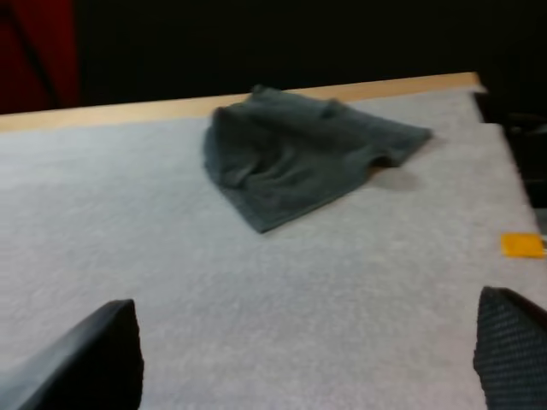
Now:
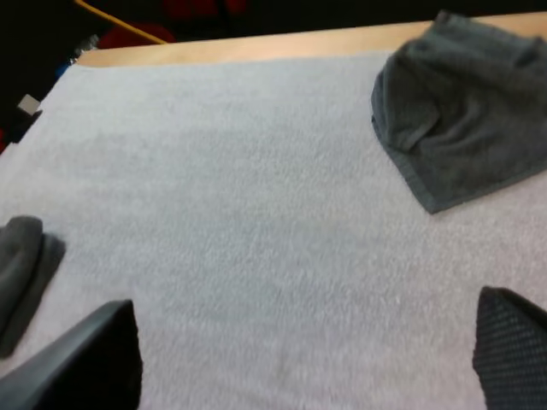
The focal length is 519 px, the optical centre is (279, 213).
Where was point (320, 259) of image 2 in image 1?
[160, 282]
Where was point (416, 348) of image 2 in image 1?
[255, 343]
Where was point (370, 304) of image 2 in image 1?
[210, 313]
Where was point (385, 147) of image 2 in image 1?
[217, 185]
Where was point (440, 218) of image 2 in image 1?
[268, 236]
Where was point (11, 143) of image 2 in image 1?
out of view
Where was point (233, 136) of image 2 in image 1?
[65, 188]
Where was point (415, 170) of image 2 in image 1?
[244, 201]
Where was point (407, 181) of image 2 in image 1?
[238, 210]
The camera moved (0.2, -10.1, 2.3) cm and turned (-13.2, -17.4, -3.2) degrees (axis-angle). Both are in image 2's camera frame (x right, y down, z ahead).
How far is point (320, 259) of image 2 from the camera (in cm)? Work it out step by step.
In image 1: (160, 282)
Lens distortion: small
Corrected for the turn = (160, 282) rotated by (13.2, 17.4, 3.2) degrees = (320, 159)
Disparity in y = 159 − 259 = -100 px
Pixels from centre = 159 − 213 = -54 px
Depth = (focal length × move down − pixels from centre × move ahead) ÷ disparity = (519 × (-10.1) − (-54) × 2.3) ÷ (-100) = (-5241.9 − (-124.2)) ÷ (-100) = -5117.7 ÷ (-100) = 51.2 cm
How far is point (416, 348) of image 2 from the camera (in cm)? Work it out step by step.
In image 1: (255, 343)
Lens distortion: small
Corrected for the turn = (255, 343) rotated by (13.2, 17.4, 3.2) degrees = (411, 225)
Disparity in y = 225 − 348 = -123 px
Pixels from centre = 225 − 213 = 12 px
Depth = (focal length × move down − pixels from centre × move ahead) ÷ disparity = (519 × (-10.1) − 12 × 2.3) ÷ (-123) = (-5241.9 − 27.6) ÷ (-123) = -5269.5 ÷ (-123) = 42.8 cm
